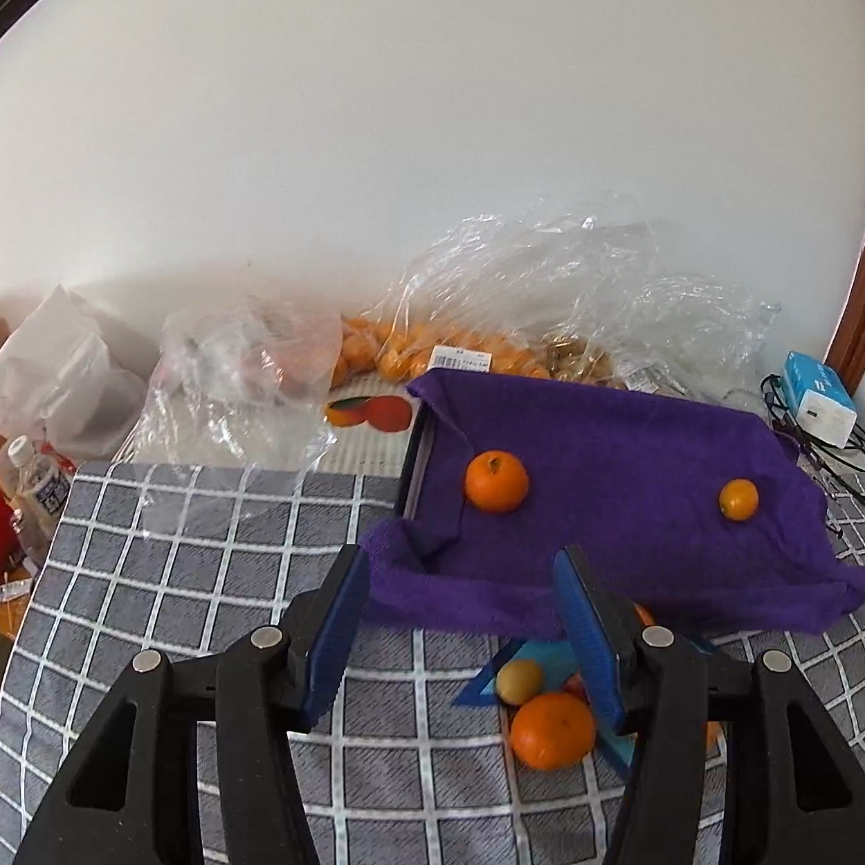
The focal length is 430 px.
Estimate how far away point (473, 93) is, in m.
0.314
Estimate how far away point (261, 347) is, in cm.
32.0
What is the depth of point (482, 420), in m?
0.352
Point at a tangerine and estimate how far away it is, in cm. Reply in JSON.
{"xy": [496, 481], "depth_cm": 26.6}
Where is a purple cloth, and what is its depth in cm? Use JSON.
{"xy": [606, 478], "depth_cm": 31.8}
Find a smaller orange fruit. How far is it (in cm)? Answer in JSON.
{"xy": [738, 497], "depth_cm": 27.8}
